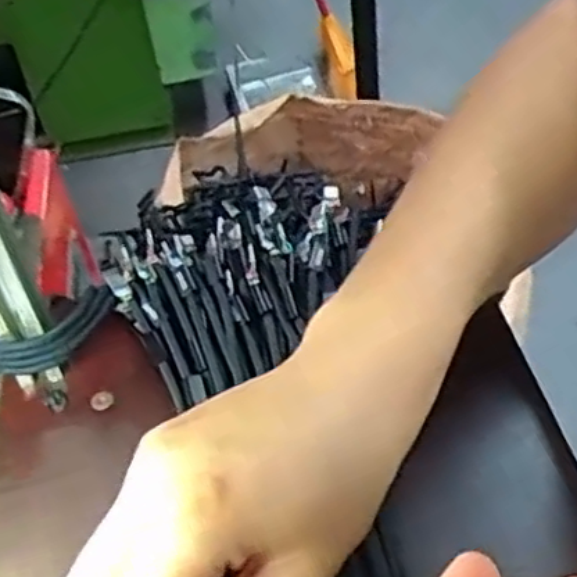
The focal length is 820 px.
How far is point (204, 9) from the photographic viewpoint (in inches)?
89.99

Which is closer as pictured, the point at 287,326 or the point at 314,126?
the point at 287,326

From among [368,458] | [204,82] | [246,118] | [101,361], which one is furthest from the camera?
[204,82]

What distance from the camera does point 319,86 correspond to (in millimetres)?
2446

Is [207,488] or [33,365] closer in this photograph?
[207,488]

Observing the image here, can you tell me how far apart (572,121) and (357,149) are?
559mm

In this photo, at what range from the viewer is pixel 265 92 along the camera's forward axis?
248.2 cm

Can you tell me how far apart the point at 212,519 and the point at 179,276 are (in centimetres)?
18.7

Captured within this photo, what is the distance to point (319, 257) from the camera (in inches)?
14.67

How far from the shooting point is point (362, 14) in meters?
1.216

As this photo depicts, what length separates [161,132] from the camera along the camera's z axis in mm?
2327

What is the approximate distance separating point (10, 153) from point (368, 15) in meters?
0.778

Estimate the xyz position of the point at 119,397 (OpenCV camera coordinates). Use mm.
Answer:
(-74, 48, 357)

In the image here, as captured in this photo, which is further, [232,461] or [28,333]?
[28,333]

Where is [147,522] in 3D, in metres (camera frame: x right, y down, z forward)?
(-0.038, 0.064, 0.221)

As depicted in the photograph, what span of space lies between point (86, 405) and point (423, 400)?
163 millimetres

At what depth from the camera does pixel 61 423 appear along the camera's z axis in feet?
1.158

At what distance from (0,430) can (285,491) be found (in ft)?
0.579

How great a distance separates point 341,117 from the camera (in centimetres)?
83.9

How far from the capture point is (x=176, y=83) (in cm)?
222.3

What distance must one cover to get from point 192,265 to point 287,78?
2.173 m

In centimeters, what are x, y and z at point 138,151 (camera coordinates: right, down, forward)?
(-42.2, -38.2, 230.4)

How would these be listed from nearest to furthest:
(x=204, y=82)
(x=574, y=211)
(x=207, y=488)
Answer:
1. (x=207, y=488)
2. (x=574, y=211)
3. (x=204, y=82)
